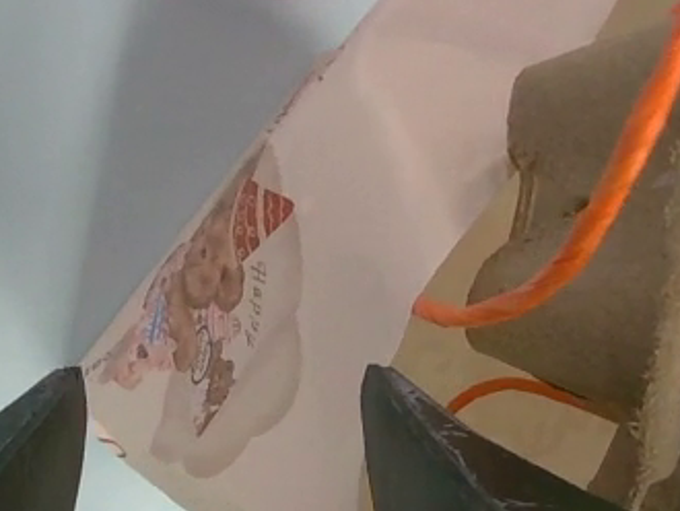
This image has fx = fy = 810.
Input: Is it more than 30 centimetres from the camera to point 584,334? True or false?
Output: false
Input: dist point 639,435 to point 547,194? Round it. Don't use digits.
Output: five centimetres
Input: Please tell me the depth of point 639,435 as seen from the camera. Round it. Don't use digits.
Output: thirteen centimetres
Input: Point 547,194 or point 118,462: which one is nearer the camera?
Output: point 547,194
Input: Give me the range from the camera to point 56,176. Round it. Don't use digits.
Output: thirty-six centimetres
